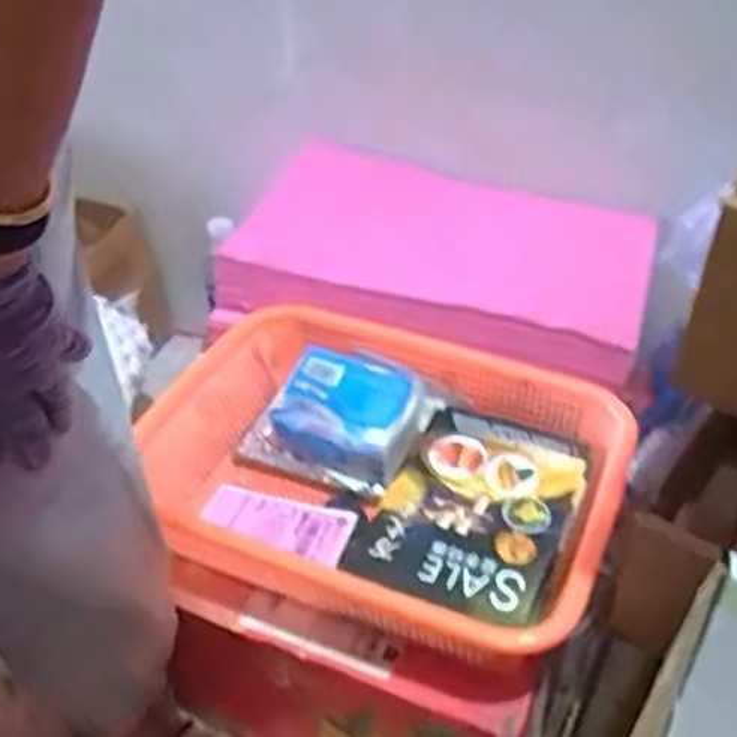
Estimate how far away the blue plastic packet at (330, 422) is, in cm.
80.4
